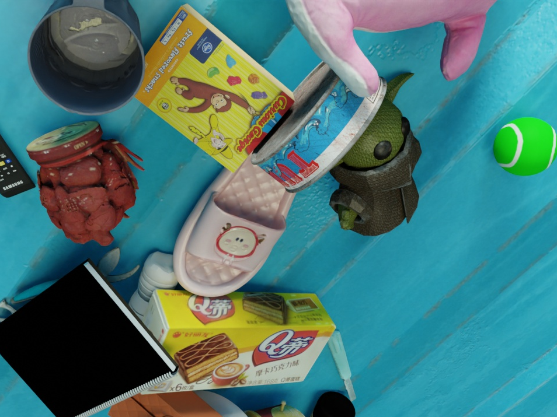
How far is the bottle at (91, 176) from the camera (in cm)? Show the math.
Edges: (84, 121), (84, 243)
Real size ≈ 11.8 cm
Size in the image = 243 - 121 = 122 px
Focal length ≈ 540 px
Distance from the camera = focal length * real size / size in the image = 540 * 11.8 / 122 = 52.2 cm
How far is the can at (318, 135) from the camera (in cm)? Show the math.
Edges: (381, 78), (294, 192)
Real size ≈ 12.8 cm
Size in the image = sqrt((381 - 294)^2 + (192 - 78)^2) = 143 px
Distance from the camera = focal length * real size / size in the image = 540 * 12.8 / 143 = 48.3 cm
